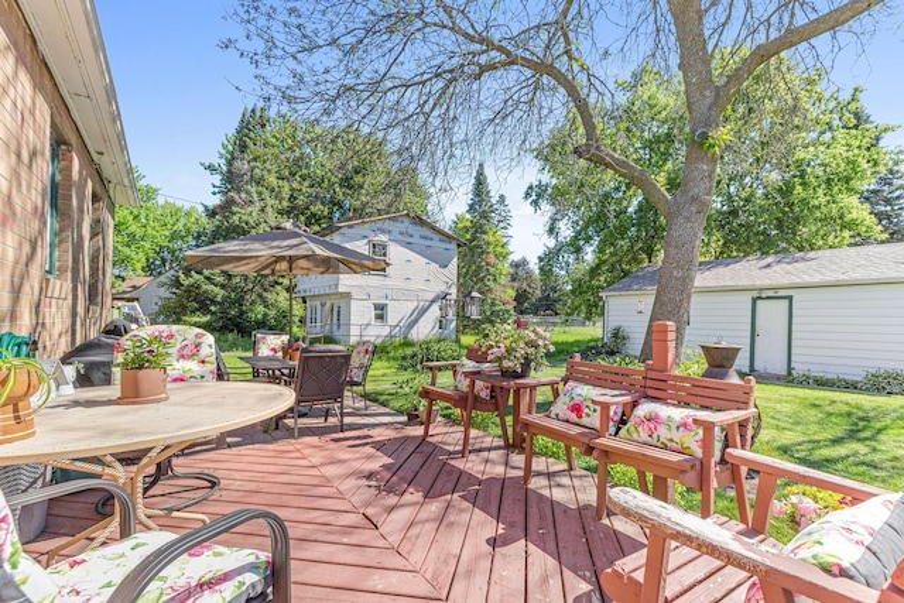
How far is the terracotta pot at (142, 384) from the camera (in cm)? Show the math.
Edge pixels: (119, 386), (167, 386)
True size ≈ 24.0 cm
Apparent size = 167 - 119 = 48 px
Focal length ≈ 450 px
Depth = focal length · true size / apparent size = 450 · 24.0 / 48 = 225.0 cm
